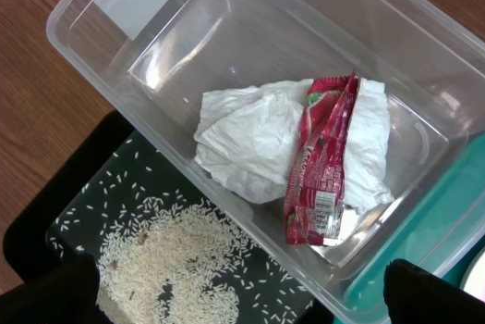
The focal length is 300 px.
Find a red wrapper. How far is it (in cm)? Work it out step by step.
Pixel: (312, 208)
Edges: (309, 243), (329, 78)
Size in pixels = √((329 − 309)² + (243 − 78)²) = 166 px
Physical size ≈ 12.7 cm
Depth = focal length × physical size ÷ size in pixels = 300 × 12.7 ÷ 166 = 23.0 cm
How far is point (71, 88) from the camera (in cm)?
33.2
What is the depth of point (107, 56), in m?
0.293
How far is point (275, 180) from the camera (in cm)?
23.5
